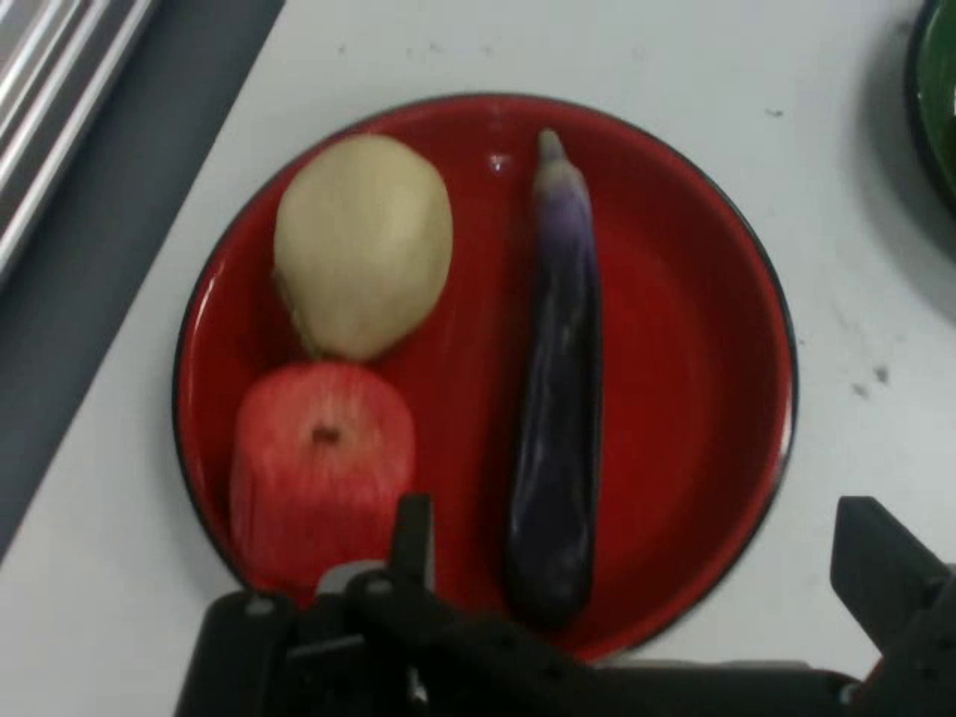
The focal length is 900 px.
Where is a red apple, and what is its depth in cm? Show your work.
Position in the image: (321, 465)
Endpoints: (308, 589), (336, 364)
Span in the image = sqrt((336 - 308)^2 + (589 - 364)^2) = 227 px
True span ≈ 8.1 cm
Depth = focal length * true span / span in the image = 900 * 8.1 / 227 = 32.1 cm
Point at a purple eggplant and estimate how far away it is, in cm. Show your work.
Position in the image: (557, 418)
Endpoints: (543, 628), (580, 172)
Span in the image = sqrt((580 - 543)^2 + (628 - 172)^2) = 457 px
True span ≈ 19.0 cm
Depth = focal length * true span / span in the image = 900 * 19.0 / 457 = 37.4 cm
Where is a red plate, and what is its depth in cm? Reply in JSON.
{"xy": [689, 345], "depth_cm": 37.5}
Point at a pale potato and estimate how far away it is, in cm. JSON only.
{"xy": [362, 242], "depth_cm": 34.6}
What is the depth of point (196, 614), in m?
0.359
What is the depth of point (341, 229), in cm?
34.6
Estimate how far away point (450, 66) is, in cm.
43.6
